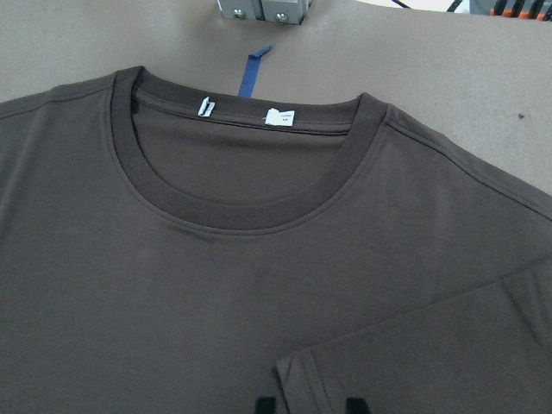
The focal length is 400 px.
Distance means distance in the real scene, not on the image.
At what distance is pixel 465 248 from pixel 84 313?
237 mm

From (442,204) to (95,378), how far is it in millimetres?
234

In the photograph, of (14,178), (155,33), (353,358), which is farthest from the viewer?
(155,33)

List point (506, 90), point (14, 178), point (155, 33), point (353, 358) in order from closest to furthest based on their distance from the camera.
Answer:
point (353, 358) < point (506, 90) < point (14, 178) < point (155, 33)

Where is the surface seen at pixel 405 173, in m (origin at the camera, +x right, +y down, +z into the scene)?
(0.082, -0.020, 0.255)

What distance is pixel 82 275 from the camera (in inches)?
10.17

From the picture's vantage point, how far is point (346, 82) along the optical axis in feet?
0.921

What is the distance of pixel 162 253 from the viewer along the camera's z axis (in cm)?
25.7

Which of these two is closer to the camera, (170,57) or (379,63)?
(379,63)

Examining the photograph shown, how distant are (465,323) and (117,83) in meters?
0.288

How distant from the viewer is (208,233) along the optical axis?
25.8 cm

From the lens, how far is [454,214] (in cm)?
24.3

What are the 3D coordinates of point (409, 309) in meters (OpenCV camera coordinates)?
(0.076, 0.059, 0.229)

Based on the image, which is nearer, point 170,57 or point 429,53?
point 429,53

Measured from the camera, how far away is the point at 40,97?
0.308 metres

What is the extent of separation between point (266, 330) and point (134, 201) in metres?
0.124

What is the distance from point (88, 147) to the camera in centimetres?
28.9

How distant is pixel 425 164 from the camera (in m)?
0.255

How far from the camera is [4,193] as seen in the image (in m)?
0.285

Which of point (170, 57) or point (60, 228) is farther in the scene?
point (170, 57)

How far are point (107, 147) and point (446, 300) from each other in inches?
9.69

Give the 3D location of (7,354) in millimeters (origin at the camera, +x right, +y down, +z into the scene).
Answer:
(-168, 93, 247)

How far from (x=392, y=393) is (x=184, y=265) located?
14.2cm
